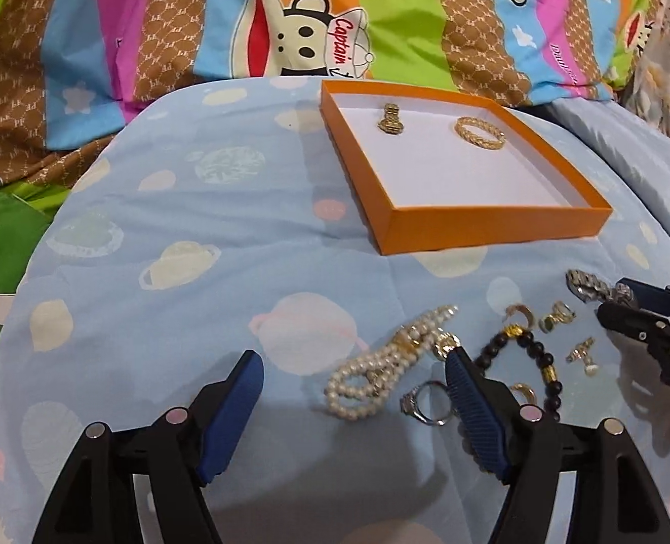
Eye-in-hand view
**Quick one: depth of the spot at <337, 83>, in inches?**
10.5 inches

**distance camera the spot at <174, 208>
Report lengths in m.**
0.177 meters

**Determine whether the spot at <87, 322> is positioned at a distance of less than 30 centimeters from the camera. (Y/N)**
Y

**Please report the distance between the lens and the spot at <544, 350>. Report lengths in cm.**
13.3 centimeters

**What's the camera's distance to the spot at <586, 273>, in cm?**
16.9 centimeters

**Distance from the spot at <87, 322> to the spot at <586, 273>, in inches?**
12.3 inches

